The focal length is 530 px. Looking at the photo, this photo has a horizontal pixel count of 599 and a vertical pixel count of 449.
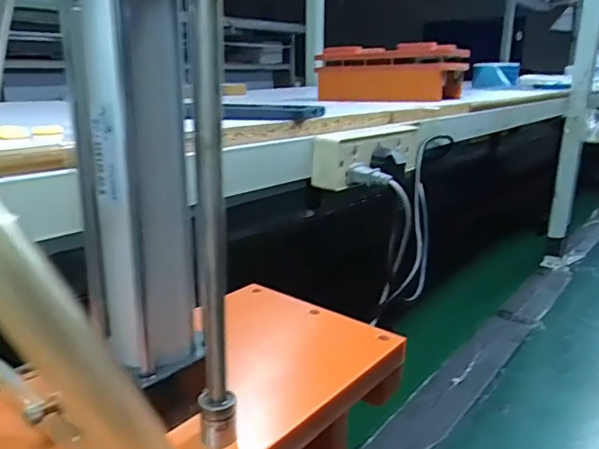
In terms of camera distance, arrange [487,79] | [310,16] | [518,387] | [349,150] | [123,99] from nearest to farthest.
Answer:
[123,99] → [349,150] → [518,387] → [487,79] → [310,16]

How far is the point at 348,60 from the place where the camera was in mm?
940

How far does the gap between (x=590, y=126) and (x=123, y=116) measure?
1.368 m

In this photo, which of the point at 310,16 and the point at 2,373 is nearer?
the point at 2,373

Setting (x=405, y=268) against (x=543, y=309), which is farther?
(x=543, y=309)

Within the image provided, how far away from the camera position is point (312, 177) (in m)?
0.519

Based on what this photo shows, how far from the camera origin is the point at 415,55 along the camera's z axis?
87.4 centimetres

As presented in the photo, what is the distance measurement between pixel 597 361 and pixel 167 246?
987mm

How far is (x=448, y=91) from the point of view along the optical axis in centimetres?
95.2

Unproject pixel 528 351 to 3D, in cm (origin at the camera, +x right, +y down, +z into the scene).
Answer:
(42.7, 23.7, 98.8)

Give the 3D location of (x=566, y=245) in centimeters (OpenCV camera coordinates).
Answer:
(78.6, 6.2, 155.6)

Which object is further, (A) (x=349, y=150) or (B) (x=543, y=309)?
(B) (x=543, y=309)

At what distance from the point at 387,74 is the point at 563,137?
712 mm

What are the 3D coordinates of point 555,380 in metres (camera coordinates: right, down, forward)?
(0.445, 0.272, 0.920)

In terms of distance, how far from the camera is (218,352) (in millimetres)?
205

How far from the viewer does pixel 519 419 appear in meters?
0.773

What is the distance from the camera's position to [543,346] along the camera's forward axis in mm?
1012

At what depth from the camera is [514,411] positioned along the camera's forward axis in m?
0.786

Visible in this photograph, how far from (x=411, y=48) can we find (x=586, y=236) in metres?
1.089

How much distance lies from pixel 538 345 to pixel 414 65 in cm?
57.7

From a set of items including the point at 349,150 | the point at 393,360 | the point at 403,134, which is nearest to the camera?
the point at 393,360

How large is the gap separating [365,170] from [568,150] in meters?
1.066

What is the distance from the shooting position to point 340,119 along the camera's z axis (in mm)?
551
